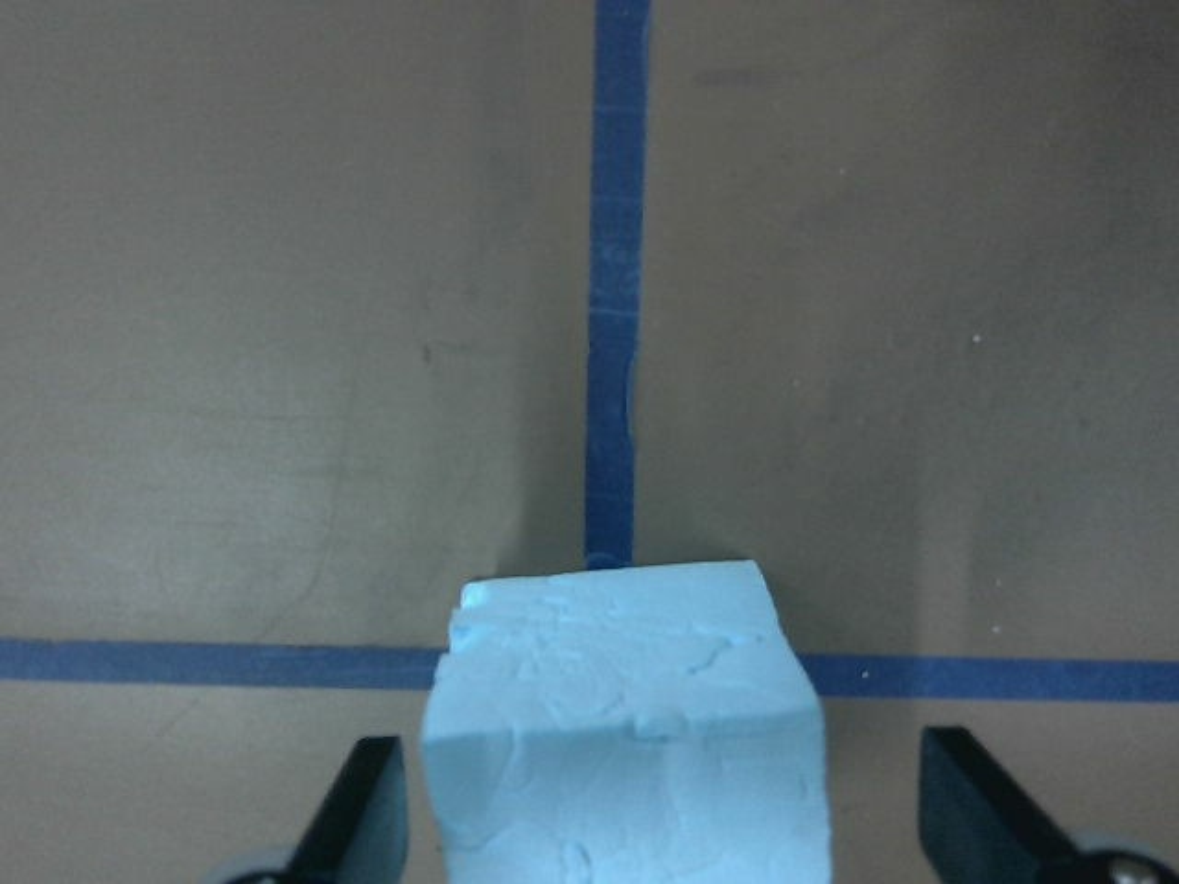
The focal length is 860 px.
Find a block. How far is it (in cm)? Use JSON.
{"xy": [623, 722], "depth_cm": 12.4}
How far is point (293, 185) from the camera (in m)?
0.16
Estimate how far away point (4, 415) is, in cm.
17.3
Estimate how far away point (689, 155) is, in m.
0.16
